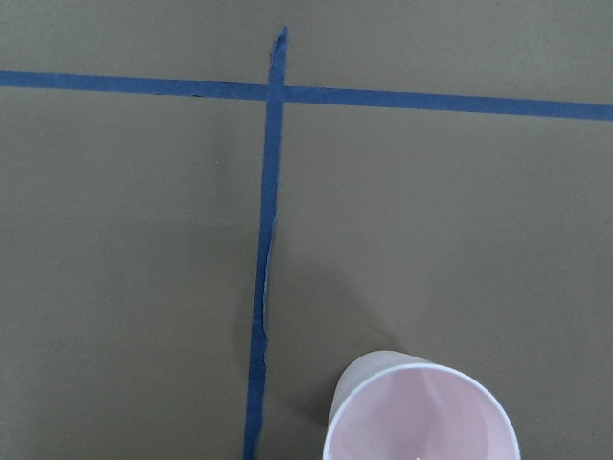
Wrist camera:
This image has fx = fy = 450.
Prompt: Where along the depth axis is the spot at x=105, y=80, counting from the camera in cm? Digits only.
Response: 26.4

Prompt: Please determine how far apart the spot at x=493, y=134 and the spot at x=105, y=80 are. Use cm. Digits only.
Response: 23.2

Prompt: I'd like to know the distance between the spot at x=178, y=190 and the spot at x=446, y=149. Use cm. Digits only.
Response: 15.9

Prompt: How far does the camera sit from the spot at x=34, y=17 in cm? Digits only.
Response: 26.7

Prompt: Say how far the spot at x=543, y=278 is from the spot at x=34, y=17. Use cm. Digits only.
Response: 34.0

Prompt: What distance separates the spot at x=298, y=44 from the camera in cm? Digits only.
Response: 26.7

